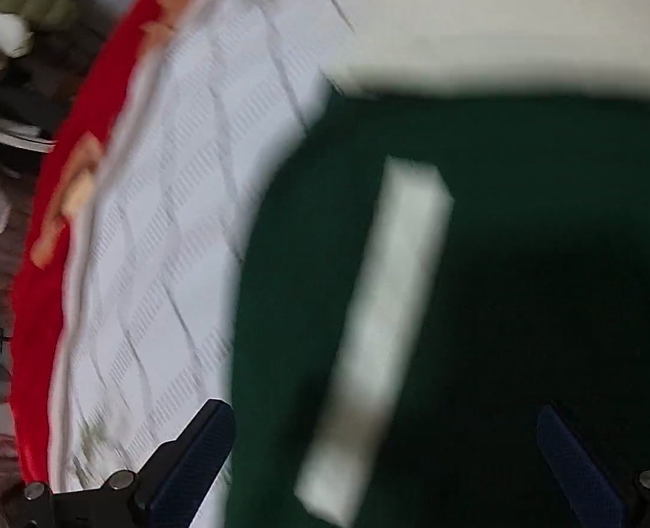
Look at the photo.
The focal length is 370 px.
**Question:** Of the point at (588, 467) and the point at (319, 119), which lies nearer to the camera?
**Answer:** point at (588, 467)

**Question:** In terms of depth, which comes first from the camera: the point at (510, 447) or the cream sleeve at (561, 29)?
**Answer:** point at (510, 447)

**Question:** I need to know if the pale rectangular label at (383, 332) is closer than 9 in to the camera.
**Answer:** Yep

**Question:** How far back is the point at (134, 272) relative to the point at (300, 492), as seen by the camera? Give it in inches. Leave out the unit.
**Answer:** 3.2

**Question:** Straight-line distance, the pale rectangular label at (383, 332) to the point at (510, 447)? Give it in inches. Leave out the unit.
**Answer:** 2.7

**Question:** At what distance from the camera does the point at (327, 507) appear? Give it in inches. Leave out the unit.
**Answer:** 5.3

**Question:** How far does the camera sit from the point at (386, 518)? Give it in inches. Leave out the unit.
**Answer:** 4.8

